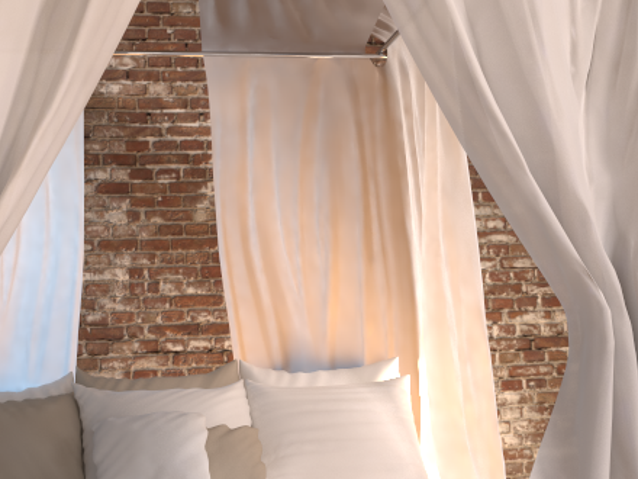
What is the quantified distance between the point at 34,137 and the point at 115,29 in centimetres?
29

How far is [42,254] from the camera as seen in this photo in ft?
14.8

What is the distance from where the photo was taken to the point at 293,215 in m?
4.73

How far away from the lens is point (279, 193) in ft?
15.5

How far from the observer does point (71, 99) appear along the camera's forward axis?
2.37 metres

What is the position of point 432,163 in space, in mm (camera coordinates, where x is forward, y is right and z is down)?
(4319, 384, -256)

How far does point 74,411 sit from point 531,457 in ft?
8.76

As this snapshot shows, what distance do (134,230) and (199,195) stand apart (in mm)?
346

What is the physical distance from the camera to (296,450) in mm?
4257

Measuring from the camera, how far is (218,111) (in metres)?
4.73

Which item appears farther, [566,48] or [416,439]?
[416,439]

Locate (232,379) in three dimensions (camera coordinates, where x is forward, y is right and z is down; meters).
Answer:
(4.56, -0.31, 0.50)

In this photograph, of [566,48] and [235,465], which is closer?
[566,48]

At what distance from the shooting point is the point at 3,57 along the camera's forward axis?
233 centimetres

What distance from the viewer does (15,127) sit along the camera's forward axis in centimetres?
240

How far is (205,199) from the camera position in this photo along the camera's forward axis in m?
5.97

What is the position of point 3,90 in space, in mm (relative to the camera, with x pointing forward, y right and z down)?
(2328, -571, -268)

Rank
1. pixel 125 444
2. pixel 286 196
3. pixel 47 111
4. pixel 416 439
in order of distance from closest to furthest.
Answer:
pixel 47 111, pixel 125 444, pixel 416 439, pixel 286 196

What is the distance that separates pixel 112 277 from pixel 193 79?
1018 mm

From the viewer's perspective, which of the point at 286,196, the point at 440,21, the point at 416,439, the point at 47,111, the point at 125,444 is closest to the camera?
the point at 47,111

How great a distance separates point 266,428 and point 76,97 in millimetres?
2162

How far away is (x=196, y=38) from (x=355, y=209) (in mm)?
1684

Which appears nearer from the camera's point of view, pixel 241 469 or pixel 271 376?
pixel 241 469
